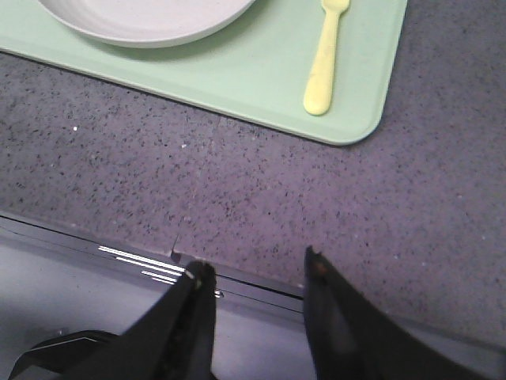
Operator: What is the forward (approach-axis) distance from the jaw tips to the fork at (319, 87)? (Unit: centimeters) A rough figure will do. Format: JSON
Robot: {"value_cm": 23}
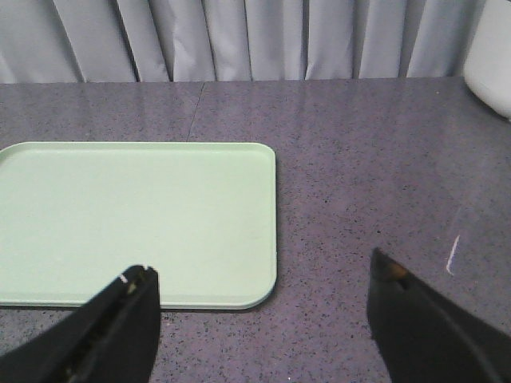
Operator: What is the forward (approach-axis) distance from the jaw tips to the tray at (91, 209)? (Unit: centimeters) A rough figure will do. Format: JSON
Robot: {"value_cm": 32}
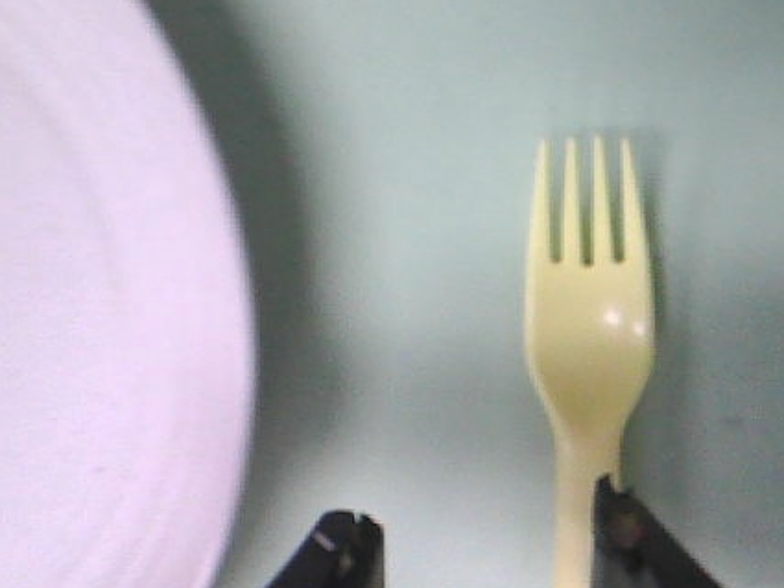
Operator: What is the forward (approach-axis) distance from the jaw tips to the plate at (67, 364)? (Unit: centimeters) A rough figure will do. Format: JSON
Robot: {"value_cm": 9}
